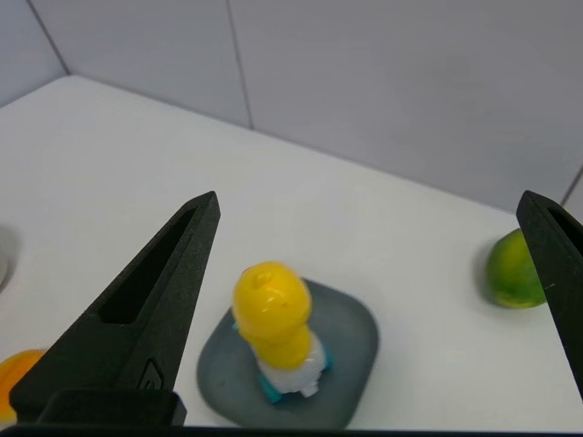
What depth would a depth sensor at the camera report for the dish at (351, 328)?
Answer:
Seen from the camera, the dish at (351, 328) lies at a depth of 351 mm.
What depth would a depth sensor at the camera report for pixel (260, 23)?
Answer:
Seen from the camera, pixel (260, 23) lies at a depth of 441 mm.
What depth would a depth sensor at the camera report for pixel (303, 255)?
Answer:
Seen from the camera, pixel (303, 255) lies at a depth of 420 mm.
What depth would a depth sensor at the camera report for pixel (439, 224)?
Answer:
Seen from the camera, pixel (439, 224) lies at a depth of 432 mm.
What depth would a depth sensor at the camera report for pixel (547, 185)?
Answer:
Seen from the camera, pixel (547, 185) lies at a depth of 380 mm.
What depth would a depth sensor at the camera report for pixel (323, 110)?
Answer:
Seen from the camera, pixel (323, 110) lies at a depth of 479 mm.
